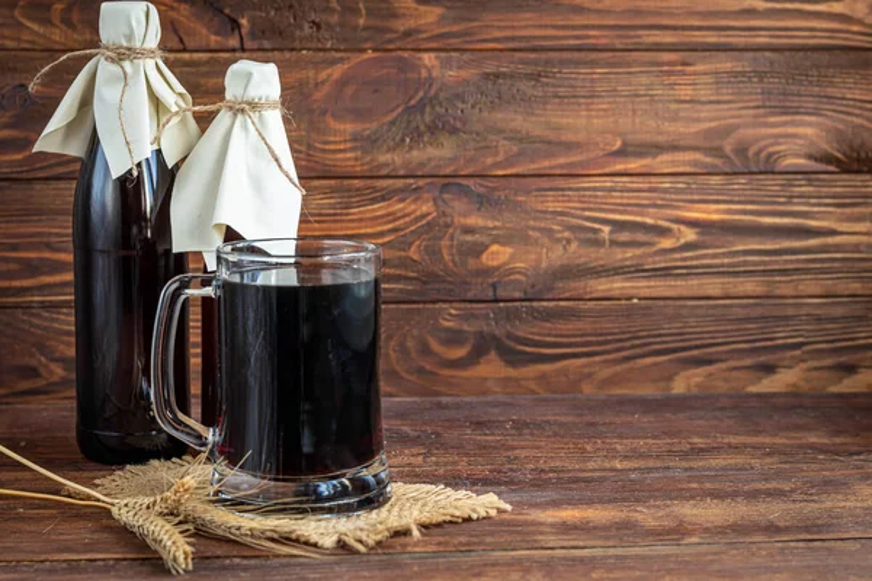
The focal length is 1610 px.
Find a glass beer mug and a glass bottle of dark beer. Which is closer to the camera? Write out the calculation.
Glass beer mug: pixel (288, 375), depth ≈ 86.8 cm
Glass bottle of dark beer: pixel (122, 307), depth ≈ 96.9 cm
Compare the depths: 86.8 < 96.9
Closer to the camera: glass beer mug
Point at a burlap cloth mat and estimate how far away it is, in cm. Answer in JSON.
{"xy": [195, 509], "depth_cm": 86.7}
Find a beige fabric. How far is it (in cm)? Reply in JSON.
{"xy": [239, 170], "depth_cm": 94.0}
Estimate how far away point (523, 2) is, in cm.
120.1
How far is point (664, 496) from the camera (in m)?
0.93
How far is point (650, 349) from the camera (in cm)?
125.9
